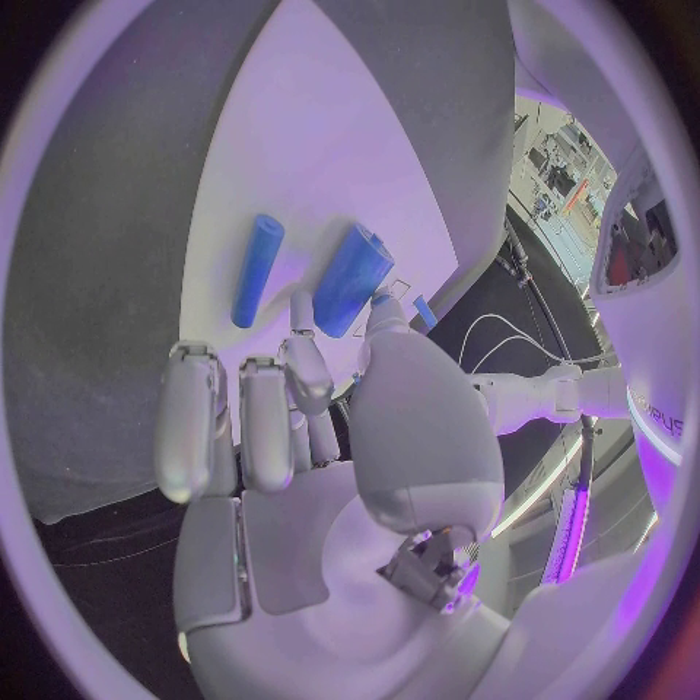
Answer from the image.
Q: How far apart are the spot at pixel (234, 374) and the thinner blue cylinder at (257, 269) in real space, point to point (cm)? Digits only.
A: 9.6
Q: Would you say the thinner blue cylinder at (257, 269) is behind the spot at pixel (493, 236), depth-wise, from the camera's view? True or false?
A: False
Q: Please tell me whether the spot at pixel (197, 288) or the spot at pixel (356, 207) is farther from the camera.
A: spot at pixel (356, 207)
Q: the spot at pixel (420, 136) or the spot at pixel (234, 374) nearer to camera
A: spot at pixel (420, 136)
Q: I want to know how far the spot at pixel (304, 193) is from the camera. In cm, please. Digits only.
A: 8.4
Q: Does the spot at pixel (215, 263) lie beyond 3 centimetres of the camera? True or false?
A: True
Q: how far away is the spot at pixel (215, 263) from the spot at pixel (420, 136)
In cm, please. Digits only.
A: 13.4
